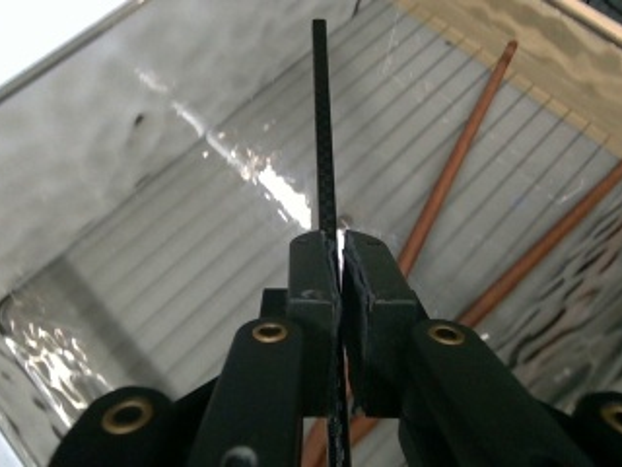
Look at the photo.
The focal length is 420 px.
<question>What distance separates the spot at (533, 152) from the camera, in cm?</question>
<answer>19.1</answer>
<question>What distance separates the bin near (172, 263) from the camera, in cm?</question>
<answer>17.1</answer>
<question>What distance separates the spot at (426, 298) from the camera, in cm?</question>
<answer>16.8</answer>
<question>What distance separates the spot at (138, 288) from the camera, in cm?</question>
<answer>16.7</answer>
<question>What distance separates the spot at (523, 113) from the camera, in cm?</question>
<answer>19.7</answer>
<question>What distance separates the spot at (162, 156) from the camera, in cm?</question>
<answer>17.9</answer>
